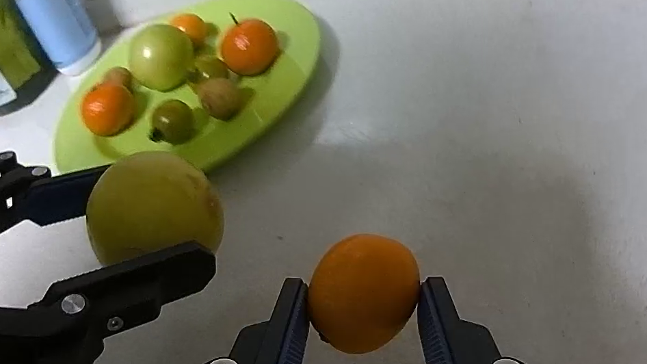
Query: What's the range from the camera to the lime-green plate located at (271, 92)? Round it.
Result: Approximately 25 cm.
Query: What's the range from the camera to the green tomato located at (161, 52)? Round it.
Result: Approximately 27 cm.
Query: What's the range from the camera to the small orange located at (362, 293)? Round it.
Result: Approximately 11 cm.
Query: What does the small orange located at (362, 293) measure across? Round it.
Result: Approximately 3 cm.
